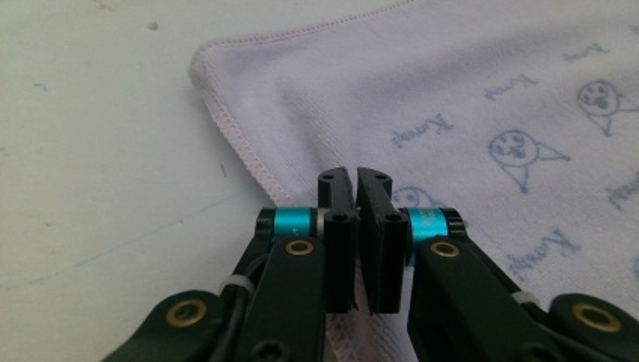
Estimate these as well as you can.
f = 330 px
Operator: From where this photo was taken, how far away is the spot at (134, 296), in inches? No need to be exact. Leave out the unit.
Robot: 4
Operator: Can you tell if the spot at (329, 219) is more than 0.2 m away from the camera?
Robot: Nope.
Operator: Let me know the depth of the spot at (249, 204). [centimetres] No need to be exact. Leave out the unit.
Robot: 11
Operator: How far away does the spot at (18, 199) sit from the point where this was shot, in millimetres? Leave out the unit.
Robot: 113
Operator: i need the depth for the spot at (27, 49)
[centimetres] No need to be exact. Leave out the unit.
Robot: 16
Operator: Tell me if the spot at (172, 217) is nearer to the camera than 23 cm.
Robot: Yep.
